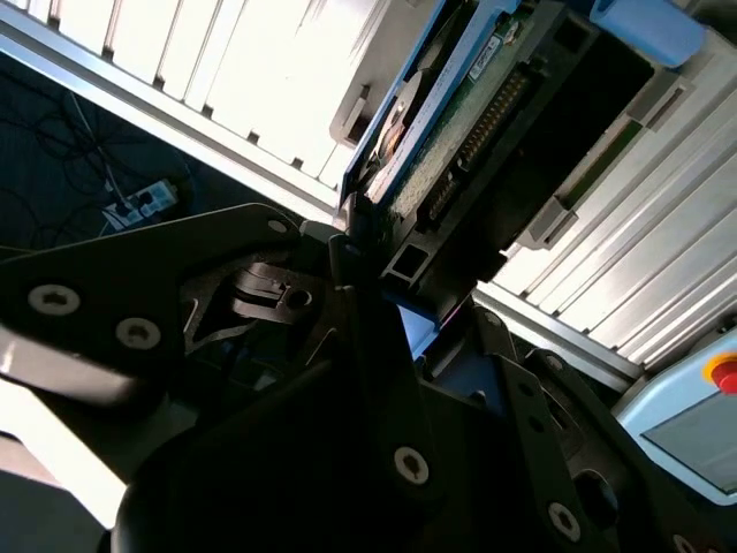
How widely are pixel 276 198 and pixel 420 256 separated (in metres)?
0.30

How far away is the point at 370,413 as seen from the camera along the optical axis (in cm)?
7.0

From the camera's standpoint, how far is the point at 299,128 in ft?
1.18

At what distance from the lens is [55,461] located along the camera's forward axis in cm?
6.7

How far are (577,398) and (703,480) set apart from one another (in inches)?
21.89

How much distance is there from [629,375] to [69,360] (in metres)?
0.53

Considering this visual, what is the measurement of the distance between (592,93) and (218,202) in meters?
1.33

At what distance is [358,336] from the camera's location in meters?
0.09

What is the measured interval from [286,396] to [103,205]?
1.49 metres

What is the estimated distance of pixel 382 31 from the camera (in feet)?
1.03

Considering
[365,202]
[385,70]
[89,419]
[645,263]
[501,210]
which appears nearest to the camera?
[89,419]

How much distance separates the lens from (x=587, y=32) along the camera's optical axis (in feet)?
0.28

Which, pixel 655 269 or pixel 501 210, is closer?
pixel 501 210

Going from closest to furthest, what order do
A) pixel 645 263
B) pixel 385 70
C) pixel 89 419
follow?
pixel 89 419 < pixel 385 70 < pixel 645 263

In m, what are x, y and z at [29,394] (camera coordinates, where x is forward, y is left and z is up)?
(0.063, 0.047, -0.017)

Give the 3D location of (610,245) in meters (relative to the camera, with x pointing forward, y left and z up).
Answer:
(0.397, -0.214, 0.025)

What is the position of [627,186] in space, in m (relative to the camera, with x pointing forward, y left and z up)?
(0.368, -0.212, 0.072)

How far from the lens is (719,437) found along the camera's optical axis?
0.47 m

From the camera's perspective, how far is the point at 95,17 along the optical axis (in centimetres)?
32.4

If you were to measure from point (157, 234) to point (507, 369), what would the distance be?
78mm

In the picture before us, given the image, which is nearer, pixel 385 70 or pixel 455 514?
pixel 455 514

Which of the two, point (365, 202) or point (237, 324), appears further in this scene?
point (365, 202)

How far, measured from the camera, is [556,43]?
0.09 m
